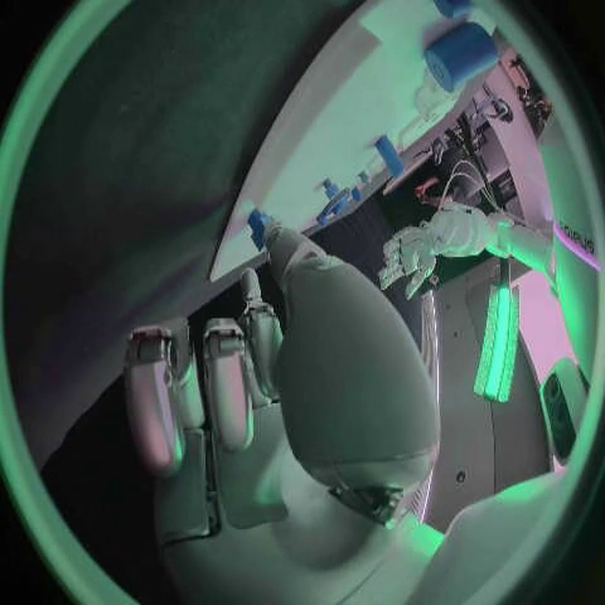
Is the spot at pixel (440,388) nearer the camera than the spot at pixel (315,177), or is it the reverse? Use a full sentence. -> Comparing how far the spot at pixel (440,388) and the spot at pixel (315,177) are from the camera, the nearer is the spot at pixel (315,177).
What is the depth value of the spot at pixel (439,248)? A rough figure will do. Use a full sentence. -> The distance between the lens and the spot at pixel (439,248) is 293 mm.
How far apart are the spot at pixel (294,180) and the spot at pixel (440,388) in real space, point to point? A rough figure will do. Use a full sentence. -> The real-world distance between the spot at pixel (294,180) and the spot at pixel (440,388) is approximately 2220 mm.
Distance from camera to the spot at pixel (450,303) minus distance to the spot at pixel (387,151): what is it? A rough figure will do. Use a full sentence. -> The range offset of the spot at pixel (450,303) beyond the spot at pixel (387,151) is 1949 mm.
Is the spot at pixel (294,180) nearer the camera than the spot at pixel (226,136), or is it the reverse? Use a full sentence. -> Between the spot at pixel (294,180) and the spot at pixel (226,136), the one closer to the camera is the spot at pixel (226,136).
